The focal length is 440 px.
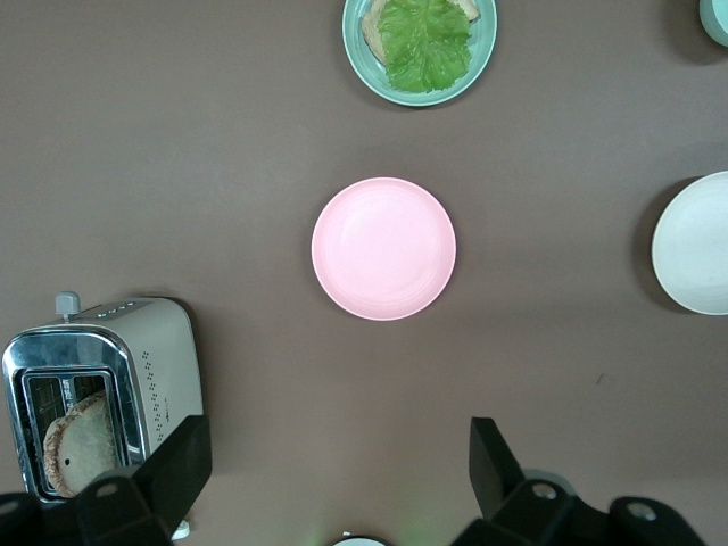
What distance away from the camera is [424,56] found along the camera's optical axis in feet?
1.853

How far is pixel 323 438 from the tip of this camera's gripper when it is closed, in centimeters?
55.2

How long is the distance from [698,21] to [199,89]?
2.198 feet

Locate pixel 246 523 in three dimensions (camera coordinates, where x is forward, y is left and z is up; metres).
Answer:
(0.707, 0.196, -0.397)

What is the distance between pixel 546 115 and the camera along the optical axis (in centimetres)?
59.8

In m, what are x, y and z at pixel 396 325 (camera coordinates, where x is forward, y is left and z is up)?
(0.651, -0.042, -0.071)

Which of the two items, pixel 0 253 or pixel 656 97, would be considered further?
pixel 0 253

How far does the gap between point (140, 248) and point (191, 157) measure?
0.154 meters

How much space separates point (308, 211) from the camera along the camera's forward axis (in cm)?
62.8

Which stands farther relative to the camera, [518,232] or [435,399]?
[435,399]

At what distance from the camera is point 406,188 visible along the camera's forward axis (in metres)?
0.608

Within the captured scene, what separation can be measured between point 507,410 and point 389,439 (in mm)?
186

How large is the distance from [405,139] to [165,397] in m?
0.465

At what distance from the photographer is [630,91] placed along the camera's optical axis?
23.24 inches

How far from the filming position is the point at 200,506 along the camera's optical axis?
27.72 inches

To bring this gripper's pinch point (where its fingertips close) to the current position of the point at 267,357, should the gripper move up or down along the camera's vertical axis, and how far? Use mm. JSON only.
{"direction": "down", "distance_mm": 58}

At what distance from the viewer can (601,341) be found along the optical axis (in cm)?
64.5

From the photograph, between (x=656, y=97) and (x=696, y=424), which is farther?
(x=696, y=424)

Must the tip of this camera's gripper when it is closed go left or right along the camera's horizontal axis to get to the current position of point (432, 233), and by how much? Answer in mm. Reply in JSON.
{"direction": "right", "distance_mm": 102}

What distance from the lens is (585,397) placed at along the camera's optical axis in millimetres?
660

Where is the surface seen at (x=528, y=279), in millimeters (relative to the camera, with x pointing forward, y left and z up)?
(634, -232, -2)

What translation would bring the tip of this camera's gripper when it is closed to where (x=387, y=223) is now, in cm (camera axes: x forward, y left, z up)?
(45.9, -3.8, 13.9)

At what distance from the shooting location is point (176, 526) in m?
0.127

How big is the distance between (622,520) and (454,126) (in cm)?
57.7
